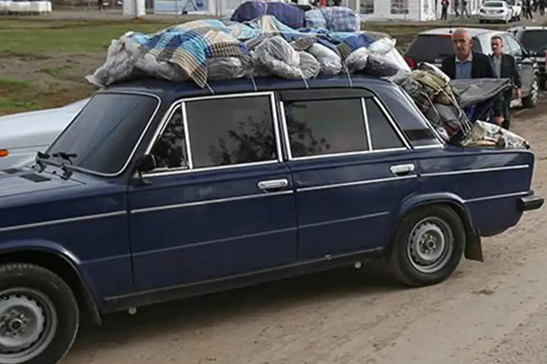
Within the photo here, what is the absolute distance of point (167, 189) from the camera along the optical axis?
18.9ft

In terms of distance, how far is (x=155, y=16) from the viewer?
2341 inches

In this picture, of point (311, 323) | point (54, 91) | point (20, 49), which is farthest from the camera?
point (20, 49)

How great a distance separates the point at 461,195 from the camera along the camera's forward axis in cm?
708

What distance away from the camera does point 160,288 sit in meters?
5.82

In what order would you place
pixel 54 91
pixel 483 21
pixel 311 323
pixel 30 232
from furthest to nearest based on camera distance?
pixel 483 21, pixel 54 91, pixel 311 323, pixel 30 232

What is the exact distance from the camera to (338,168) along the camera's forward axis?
6479 mm

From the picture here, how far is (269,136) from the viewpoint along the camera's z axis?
6.30 metres

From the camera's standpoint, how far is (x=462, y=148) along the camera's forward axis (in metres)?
7.19

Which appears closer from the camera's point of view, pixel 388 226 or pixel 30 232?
pixel 30 232

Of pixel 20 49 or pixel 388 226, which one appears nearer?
pixel 388 226

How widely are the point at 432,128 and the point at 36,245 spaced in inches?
129

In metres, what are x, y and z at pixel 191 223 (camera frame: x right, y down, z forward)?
(-0.52, 0.27, 5.85)

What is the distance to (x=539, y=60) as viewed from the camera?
21.7 metres

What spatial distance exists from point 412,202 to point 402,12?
52.1m

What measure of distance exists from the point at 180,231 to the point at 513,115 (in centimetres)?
1409

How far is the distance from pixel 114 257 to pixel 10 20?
150 feet

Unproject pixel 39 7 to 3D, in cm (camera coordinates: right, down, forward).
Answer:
(-1598, -1190, 6235)

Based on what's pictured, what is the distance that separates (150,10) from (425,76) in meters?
64.7

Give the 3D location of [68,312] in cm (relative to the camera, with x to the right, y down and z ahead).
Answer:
(-123, 78, 547)

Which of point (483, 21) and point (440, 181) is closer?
point (440, 181)

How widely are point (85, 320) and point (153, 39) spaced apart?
206 cm

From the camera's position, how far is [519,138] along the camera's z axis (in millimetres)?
7904
